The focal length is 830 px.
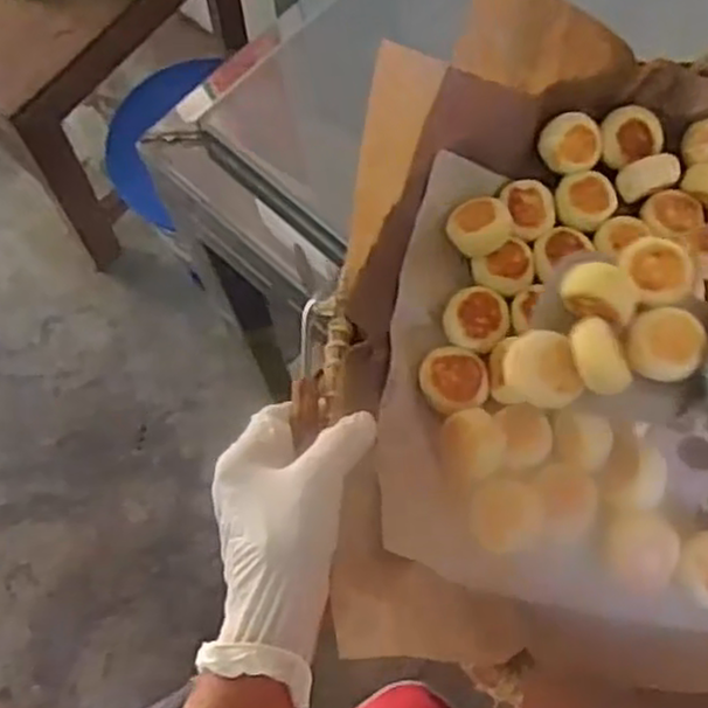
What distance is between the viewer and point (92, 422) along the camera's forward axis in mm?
1340

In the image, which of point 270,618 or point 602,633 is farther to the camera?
point 602,633

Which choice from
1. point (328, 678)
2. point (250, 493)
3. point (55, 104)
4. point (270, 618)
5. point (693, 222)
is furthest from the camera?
point (55, 104)

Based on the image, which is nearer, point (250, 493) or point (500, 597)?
point (250, 493)

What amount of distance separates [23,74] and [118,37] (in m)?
0.153

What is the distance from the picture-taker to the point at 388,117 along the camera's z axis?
19.05 inches

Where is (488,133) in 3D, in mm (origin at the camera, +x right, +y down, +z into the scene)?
(86, -139, 515)

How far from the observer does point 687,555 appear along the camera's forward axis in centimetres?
45.5

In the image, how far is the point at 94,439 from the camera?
1328 mm

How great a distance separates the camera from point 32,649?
123.0cm

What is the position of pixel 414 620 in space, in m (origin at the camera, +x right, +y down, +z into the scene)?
(0.031, 0.133, 0.412)

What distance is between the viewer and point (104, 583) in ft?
4.256

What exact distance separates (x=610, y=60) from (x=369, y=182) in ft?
0.572

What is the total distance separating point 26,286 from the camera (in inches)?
55.09

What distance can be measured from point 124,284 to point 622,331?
1.063 meters

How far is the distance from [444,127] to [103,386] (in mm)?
981

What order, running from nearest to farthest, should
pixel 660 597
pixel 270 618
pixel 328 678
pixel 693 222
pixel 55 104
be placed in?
pixel 270 618, pixel 660 597, pixel 693 222, pixel 328 678, pixel 55 104

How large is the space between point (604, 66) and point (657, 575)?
1.021ft

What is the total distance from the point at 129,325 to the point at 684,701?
110.1 centimetres

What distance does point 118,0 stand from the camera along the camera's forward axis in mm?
1121

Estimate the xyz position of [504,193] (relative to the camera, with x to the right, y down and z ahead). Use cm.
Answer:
(9.7, -10.3, 52.4)

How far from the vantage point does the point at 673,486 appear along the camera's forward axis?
0.483 m
